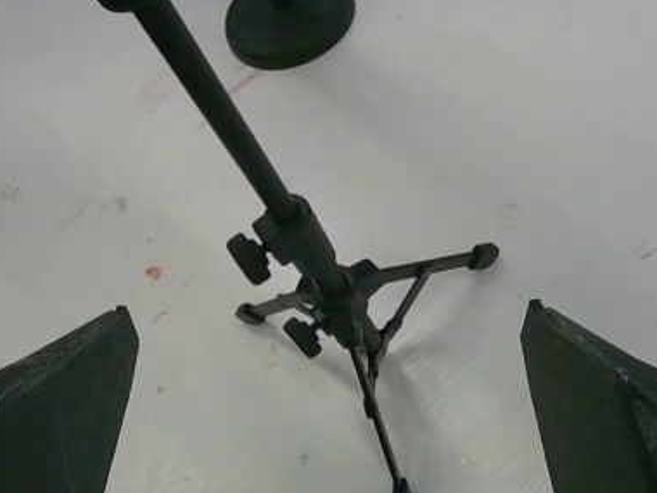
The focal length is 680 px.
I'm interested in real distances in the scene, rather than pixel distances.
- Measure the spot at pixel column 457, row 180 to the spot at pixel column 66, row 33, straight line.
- 41 centimetres
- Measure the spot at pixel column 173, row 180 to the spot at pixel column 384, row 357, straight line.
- 22 centimetres
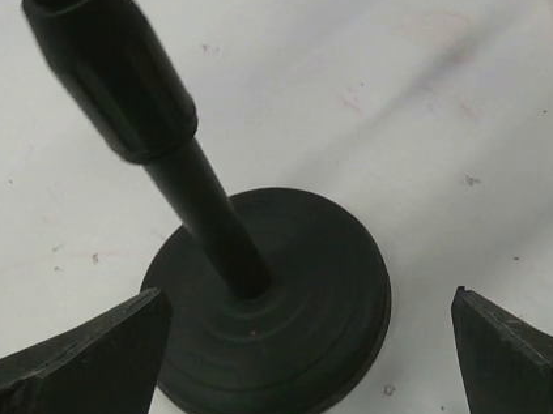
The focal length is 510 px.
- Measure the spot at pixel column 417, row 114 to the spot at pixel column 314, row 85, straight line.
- 6 centimetres
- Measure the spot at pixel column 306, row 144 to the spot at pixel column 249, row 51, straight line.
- 9 centimetres
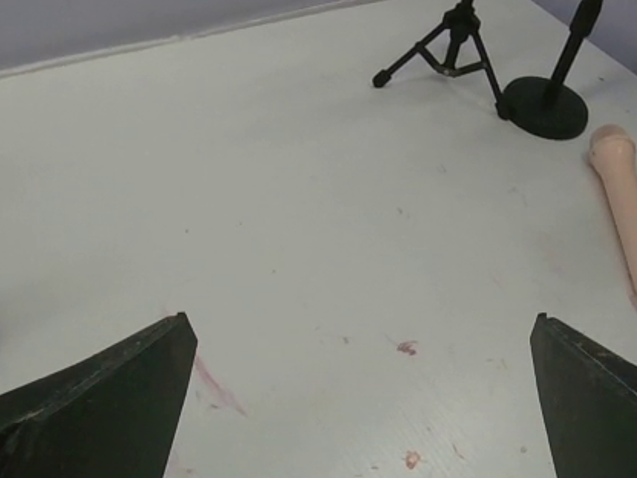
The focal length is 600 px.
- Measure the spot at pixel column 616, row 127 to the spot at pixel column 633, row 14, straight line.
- 29 centimetres
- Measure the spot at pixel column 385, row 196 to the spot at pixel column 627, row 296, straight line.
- 25 centimetres
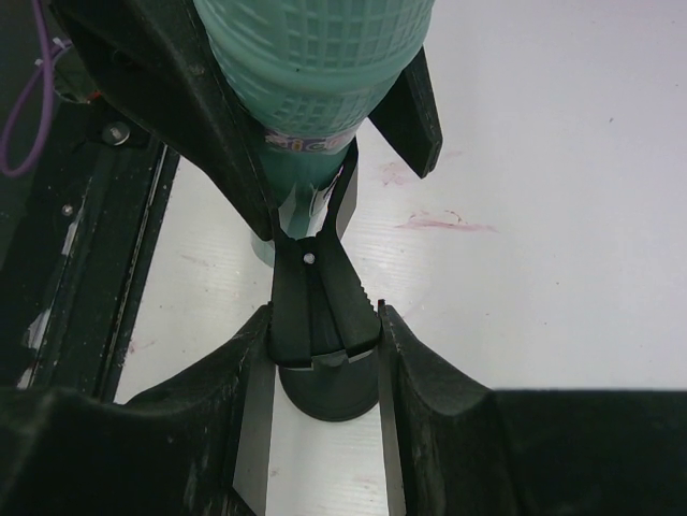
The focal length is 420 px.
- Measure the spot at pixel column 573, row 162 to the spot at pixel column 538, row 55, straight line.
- 16 centimetres
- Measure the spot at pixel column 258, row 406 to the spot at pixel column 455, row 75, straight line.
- 52 centimetres
